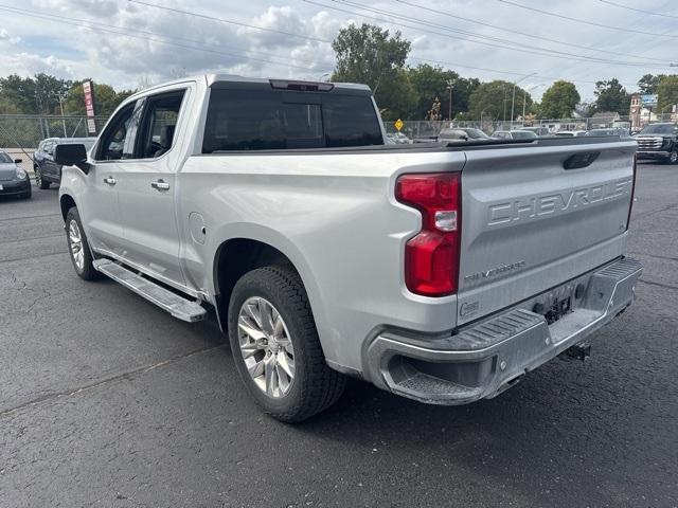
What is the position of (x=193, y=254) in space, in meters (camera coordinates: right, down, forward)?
(-1.00, 0.00, 3.64)

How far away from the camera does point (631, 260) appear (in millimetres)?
3611

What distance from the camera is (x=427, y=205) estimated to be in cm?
218

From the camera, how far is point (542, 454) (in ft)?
9.28

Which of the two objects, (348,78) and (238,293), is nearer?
(238,293)

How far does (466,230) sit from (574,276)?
1208mm

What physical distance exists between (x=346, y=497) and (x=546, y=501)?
93 cm

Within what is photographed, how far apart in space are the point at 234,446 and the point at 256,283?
2.98 ft

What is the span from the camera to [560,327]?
291 centimetres

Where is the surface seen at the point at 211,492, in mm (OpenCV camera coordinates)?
(-620, 1159, 2584)

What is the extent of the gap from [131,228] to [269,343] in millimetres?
2094

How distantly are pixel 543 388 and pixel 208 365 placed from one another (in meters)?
2.37

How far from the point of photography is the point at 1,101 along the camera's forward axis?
65938 millimetres

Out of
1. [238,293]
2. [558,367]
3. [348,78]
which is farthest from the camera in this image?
[348,78]

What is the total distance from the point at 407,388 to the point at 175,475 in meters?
1.30

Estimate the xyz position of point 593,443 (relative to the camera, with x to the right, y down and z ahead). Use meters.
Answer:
(1.39, 1.04, 2.91)

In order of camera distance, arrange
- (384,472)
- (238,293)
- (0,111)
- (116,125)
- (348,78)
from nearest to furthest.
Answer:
(384,472), (238,293), (116,125), (0,111), (348,78)

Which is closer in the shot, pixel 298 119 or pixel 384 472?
pixel 384 472

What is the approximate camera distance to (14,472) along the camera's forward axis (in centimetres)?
277

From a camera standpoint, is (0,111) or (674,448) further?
(0,111)

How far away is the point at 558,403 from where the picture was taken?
3.34 meters

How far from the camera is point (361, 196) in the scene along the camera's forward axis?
2.36 meters

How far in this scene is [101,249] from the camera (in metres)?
5.45
